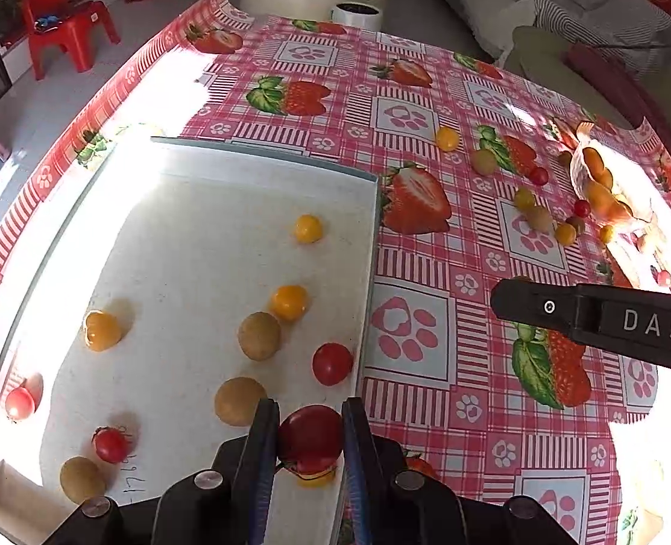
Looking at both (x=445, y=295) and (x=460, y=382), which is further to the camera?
(x=445, y=295)

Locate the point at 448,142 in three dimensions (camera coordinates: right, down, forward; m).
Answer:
(0.111, -0.128, 0.338)

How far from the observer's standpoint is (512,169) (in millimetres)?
359

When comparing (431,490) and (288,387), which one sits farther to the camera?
(288,387)

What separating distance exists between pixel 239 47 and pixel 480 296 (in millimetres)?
421

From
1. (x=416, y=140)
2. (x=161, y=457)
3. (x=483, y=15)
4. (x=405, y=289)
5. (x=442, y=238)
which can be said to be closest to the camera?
(x=161, y=457)

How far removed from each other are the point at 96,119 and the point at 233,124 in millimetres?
129

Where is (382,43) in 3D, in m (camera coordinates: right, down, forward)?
(0.074, -0.344, 0.479)

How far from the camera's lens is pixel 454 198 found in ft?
1.030

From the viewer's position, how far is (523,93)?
1.583ft

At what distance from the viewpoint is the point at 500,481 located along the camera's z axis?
0.192m

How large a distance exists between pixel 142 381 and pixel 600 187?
1.432 feet

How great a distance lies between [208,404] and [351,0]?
1783mm

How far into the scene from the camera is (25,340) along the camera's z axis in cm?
16.9

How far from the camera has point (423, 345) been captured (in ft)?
0.768

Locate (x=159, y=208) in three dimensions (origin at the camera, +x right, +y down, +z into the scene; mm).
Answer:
(-131, -50, 255)

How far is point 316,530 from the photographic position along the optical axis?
16.2 cm

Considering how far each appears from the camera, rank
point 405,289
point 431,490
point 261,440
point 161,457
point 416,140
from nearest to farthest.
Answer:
point 431,490
point 261,440
point 161,457
point 405,289
point 416,140

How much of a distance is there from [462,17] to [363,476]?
8.338 feet

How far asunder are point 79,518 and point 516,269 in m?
0.314

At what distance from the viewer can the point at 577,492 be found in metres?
0.191

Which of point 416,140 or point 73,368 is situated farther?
point 416,140

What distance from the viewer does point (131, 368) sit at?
0.190 meters
